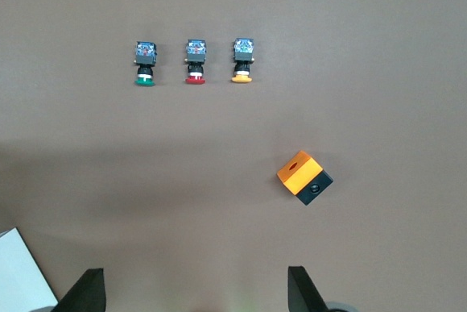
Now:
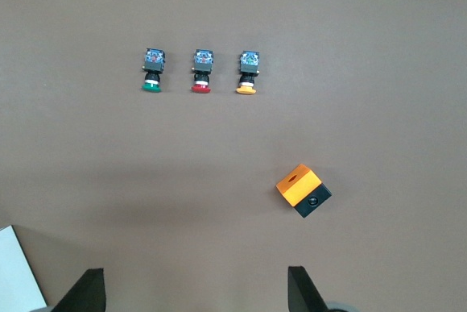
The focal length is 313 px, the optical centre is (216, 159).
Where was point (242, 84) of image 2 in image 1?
[237, 73]
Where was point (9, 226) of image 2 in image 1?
[14, 229]
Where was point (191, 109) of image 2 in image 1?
[186, 101]
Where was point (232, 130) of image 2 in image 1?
[229, 120]
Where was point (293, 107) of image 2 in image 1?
[291, 93]
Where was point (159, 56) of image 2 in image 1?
[151, 49]
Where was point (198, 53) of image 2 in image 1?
[190, 43]
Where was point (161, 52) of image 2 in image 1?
[152, 45]
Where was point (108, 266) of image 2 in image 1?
[113, 261]
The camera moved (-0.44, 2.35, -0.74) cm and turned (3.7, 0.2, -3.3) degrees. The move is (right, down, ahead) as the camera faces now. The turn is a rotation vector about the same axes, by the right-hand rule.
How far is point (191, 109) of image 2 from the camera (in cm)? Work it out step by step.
Same point in image 1: (186, 101)
Lens distortion: small
Without the rotation = (186, 101) rotated by (-3.7, -0.2, 3.3) degrees = (188, 120)
Shift in y = 120 - 109 = 11 px
Pixels from centre = 120 - 159 = -39 px
Depth = (focal length * move down - pixels from centre * move ahead) / shift = (313 * 2.35 - (-39) * (-0.74)) / 11 = (735.55 - 28.86) / 11 = 706.69 / 11 = 64.2 cm
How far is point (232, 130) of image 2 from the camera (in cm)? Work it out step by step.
Same point in image 1: (229, 120)
Lens distortion: small
Without the rotation = (229, 120) rotated by (-3.7, -0.2, 3.3) degrees = (229, 141)
Shift in y = 141 - 130 = 11 px
Pixels from centre = 141 - 159 = -18 px
Depth = (focal length * move down - pixels from centre * move ahead) / shift = (313 * 2.35 - (-18) * (-0.74)) / 11 = (735.55 - 13.32) / 11 = 722.23 / 11 = 65.7 cm
